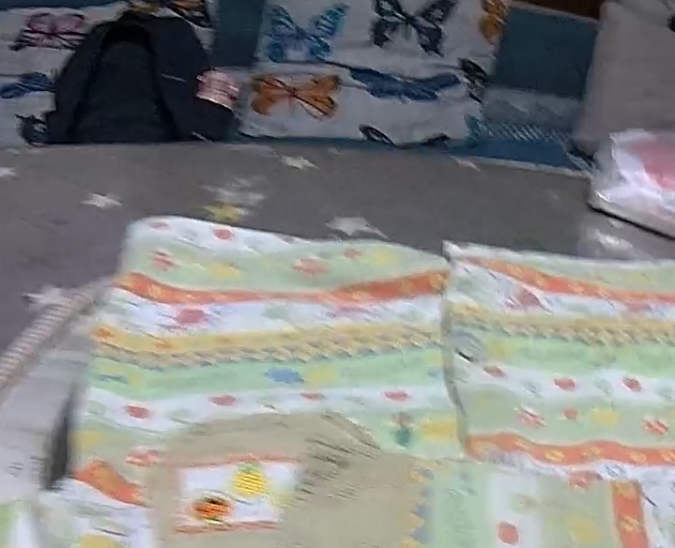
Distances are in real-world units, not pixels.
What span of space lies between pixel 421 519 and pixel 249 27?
167.3 centimetres

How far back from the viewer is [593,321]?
12.92 inches

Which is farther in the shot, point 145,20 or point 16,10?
point 16,10

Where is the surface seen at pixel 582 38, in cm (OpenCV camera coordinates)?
(65.5, -70.2, 182.3)

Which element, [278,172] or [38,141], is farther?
[38,141]

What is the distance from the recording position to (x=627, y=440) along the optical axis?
0.846 ft

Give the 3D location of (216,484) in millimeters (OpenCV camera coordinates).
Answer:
(-41, 67, 217)

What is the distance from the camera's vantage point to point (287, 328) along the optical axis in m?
0.305

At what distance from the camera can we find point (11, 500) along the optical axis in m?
0.205

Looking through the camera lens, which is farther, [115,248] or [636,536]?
[115,248]

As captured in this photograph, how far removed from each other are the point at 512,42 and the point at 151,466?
1800mm

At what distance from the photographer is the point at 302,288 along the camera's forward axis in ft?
1.090

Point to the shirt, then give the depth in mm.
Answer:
[440,393], 274 mm

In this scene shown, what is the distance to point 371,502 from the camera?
20.8cm

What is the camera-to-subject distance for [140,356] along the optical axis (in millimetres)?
276

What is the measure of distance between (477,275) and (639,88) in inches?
65.97

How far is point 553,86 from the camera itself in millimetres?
1863

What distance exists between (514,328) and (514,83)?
1.680 metres
